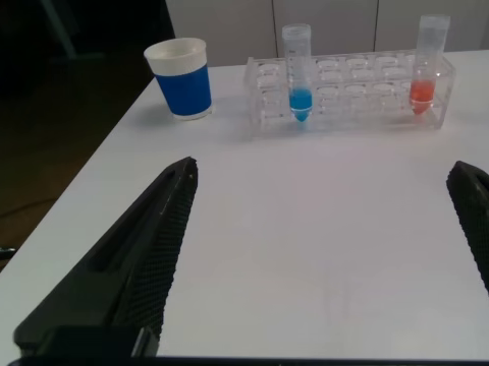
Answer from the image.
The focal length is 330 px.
range to the cup seen at [180, 86] (inches): 16.7
the cup seen at [180, 86] aperture needed (inches): 2.5
the cup seen at [180, 86] len (inches): 4.2
